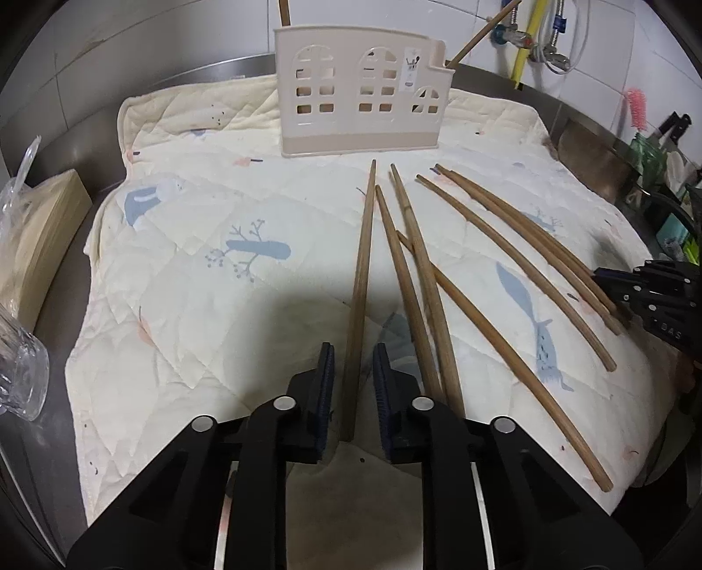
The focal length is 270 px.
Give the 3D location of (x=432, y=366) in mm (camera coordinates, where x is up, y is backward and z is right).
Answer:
(-42, -127, 39)

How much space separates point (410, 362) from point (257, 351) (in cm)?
7.8

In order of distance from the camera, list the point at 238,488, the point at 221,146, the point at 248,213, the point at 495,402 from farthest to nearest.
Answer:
1. the point at 221,146
2. the point at 248,213
3. the point at 495,402
4. the point at 238,488

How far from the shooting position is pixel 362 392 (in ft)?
0.392

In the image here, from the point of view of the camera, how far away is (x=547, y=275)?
174mm

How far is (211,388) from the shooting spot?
113 mm

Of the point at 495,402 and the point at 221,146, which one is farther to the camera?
the point at 221,146

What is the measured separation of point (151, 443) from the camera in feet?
0.289

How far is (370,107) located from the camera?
0.231 m

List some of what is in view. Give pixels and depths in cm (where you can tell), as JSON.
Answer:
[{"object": "quilted cloth", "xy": [198, 262], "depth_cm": 16.1}, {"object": "tan block", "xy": [40, 245]}, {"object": "beige utensil holder", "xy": [359, 126], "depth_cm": 24.7}, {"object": "clear glass", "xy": [18, 373]}]

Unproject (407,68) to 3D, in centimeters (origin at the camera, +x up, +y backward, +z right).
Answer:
(21.4, -20.1, 5.3)

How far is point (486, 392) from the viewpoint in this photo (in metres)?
0.119

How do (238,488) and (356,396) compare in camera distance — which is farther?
(356,396)

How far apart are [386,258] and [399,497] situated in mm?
138

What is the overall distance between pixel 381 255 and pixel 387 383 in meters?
0.101

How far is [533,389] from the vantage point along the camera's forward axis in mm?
117

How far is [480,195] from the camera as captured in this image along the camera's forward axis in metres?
0.223

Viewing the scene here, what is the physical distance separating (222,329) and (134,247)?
0.406 feet
